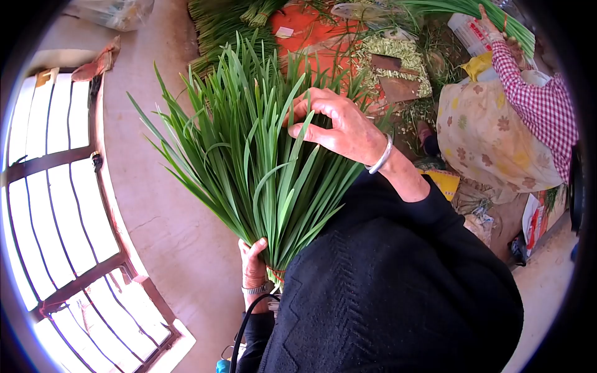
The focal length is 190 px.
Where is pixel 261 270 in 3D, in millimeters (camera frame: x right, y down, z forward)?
(-71, 183, 395)

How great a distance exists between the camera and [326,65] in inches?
43.24

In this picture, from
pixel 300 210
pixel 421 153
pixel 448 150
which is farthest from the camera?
pixel 421 153

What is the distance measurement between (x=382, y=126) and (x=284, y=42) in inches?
37.73

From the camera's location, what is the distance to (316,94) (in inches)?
8.70

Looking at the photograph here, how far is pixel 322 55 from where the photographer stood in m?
1.073

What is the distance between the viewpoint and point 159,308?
0.496 metres

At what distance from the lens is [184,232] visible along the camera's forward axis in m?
0.788

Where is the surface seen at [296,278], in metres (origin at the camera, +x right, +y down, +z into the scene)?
(0.005, 0.133, 0.262)

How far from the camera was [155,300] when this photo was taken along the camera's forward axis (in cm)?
50.1

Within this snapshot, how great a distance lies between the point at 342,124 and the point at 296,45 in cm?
136.7

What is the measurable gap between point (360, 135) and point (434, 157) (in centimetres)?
114.7

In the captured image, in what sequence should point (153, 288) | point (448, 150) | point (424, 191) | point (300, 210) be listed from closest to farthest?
point (424, 191) < point (300, 210) < point (153, 288) < point (448, 150)

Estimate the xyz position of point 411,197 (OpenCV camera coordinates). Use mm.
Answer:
(175, 13, 244)

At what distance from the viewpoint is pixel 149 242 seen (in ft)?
1.927

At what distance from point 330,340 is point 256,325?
0.303m

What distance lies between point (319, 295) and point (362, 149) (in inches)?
6.86

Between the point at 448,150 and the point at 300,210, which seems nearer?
the point at 300,210

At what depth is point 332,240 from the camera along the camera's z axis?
290 millimetres

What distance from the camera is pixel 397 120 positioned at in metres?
1.068

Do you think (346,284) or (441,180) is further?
(441,180)

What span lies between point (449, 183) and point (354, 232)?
957mm
